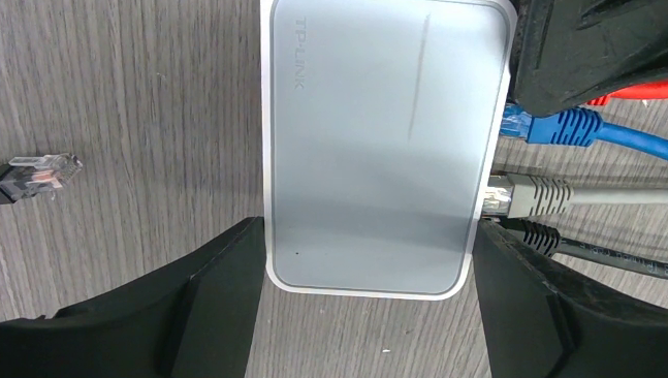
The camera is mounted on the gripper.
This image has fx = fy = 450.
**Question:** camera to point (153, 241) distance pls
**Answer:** 7.1 in.

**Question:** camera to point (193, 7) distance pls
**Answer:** 5.4 in.

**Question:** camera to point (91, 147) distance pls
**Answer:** 6.4 in.

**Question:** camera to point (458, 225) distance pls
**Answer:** 5.6 in.

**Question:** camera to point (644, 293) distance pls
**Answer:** 7.1 in.

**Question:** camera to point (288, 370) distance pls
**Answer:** 8.3 in.

